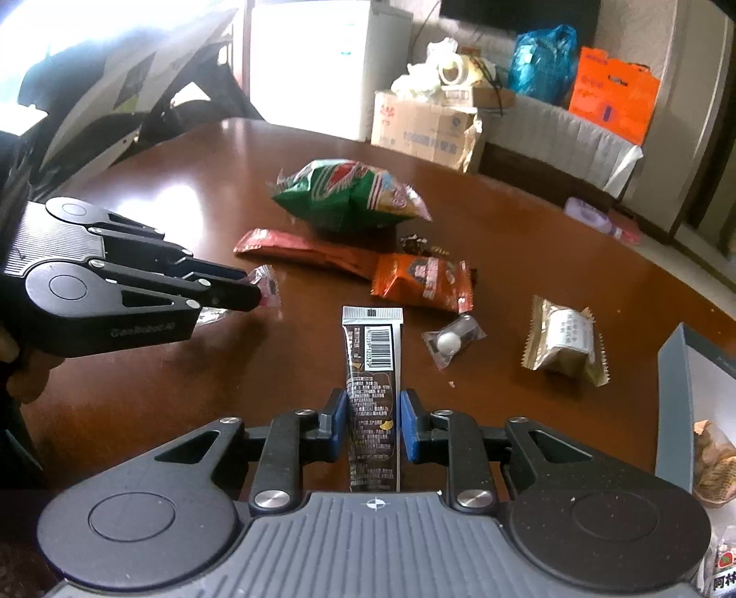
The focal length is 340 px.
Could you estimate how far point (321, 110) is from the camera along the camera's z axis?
188.2cm

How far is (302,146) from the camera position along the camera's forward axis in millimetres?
493

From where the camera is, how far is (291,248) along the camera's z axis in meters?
0.273

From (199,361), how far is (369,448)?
0.471ft

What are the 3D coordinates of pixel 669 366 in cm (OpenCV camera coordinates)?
(26.1, 4.6, 22.0)

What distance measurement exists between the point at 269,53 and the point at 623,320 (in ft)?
8.207

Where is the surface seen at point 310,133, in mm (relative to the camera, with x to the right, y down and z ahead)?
(-114, -318, 541)

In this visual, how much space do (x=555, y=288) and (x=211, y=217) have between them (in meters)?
0.363

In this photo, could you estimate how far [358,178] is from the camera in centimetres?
26.9

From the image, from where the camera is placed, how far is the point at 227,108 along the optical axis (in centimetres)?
116.2

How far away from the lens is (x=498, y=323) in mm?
270

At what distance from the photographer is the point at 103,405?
0.171 m

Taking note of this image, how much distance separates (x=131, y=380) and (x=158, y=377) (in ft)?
0.072

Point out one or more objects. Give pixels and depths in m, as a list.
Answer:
- white ball (451,341): 0.236 m
- dark brown snack bar (374,382): 0.131 m

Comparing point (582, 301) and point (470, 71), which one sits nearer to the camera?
point (582, 301)

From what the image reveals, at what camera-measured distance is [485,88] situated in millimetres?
1262

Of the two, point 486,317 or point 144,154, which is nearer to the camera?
point 486,317

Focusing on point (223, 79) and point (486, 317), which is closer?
point (486, 317)
